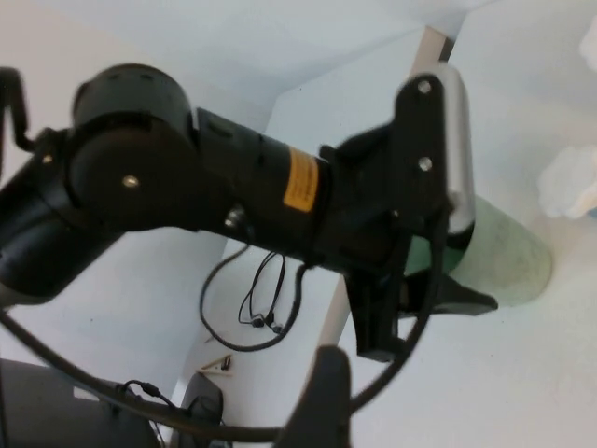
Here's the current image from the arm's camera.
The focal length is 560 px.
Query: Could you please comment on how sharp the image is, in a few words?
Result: Slightly soft and blurry.
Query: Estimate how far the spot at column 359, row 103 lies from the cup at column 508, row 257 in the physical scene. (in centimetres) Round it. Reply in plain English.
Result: My estimate is 55cm.
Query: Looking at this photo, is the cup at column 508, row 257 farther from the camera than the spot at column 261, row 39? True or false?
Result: false
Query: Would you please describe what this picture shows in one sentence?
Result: A black robot arm with a gripper reaches over a white surface to a pale green, cup-like object, with fluffy-looking white items at the right and black cables in the background.
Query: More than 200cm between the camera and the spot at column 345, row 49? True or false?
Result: false
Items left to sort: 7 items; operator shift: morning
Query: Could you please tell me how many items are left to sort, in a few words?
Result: 7 items
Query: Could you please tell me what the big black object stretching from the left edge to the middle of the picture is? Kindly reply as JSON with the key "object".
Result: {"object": "robot arm"}
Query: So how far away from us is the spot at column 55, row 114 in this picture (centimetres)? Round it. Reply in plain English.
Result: Roughly 123cm.
